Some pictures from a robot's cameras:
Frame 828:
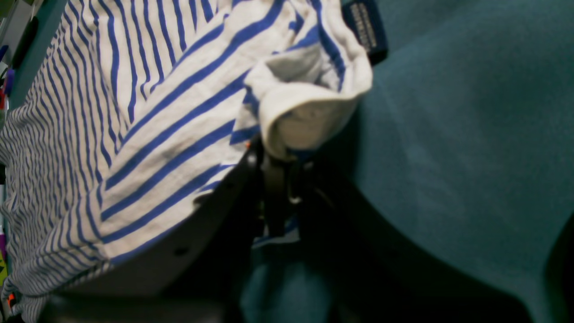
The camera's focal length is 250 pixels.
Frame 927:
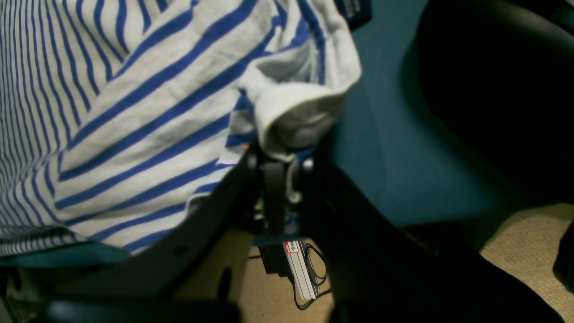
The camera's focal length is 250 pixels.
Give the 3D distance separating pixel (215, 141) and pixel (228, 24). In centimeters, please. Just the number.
5.9
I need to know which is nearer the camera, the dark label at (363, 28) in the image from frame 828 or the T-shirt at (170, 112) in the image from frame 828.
dark label
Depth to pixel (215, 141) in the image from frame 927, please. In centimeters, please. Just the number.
13.0
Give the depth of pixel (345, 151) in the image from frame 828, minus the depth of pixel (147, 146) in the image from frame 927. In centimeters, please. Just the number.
-2.2
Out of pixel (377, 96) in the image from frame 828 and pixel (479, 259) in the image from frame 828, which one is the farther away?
pixel (377, 96) in the image from frame 828
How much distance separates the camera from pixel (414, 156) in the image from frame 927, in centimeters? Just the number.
11.1
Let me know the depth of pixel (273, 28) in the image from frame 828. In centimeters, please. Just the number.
11.9
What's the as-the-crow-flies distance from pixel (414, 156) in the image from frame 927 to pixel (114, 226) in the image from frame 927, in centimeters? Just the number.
19.0
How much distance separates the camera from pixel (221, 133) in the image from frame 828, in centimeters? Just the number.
12.9
